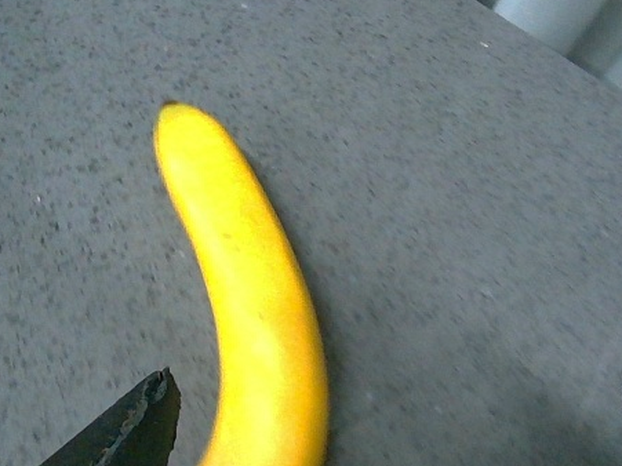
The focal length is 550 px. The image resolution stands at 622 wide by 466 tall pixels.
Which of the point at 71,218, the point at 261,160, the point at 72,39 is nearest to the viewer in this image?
the point at 71,218

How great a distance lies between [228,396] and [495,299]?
0.118m

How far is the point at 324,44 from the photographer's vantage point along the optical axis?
0.921ft

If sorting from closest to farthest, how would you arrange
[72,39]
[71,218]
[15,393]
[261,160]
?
1. [15,393]
2. [71,218]
3. [261,160]
4. [72,39]

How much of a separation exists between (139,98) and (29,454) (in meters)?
0.153

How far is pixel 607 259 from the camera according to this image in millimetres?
239

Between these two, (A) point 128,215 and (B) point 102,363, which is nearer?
(B) point 102,363

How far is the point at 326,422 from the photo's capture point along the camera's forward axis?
0.175 m

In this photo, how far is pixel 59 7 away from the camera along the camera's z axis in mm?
275

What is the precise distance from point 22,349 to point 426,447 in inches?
5.92

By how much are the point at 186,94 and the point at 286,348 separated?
0.455 feet

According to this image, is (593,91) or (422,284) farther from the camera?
(593,91)

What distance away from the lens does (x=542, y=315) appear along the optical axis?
0.223m

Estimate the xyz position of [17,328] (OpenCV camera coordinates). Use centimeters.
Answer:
(-10.7, 3.5, 20.3)

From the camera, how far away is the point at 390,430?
19.6 centimetres

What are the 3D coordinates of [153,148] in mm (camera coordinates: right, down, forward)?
(-68, -36, 243)

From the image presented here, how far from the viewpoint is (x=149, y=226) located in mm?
226

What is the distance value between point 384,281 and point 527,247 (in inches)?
2.69

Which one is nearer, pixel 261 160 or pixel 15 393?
pixel 15 393

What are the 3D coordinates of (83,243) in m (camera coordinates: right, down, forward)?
(-0.089, 0.004, 0.220)

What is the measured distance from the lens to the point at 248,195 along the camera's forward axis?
7.84 inches

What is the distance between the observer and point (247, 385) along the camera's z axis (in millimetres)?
170

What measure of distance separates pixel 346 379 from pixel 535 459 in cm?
7.5
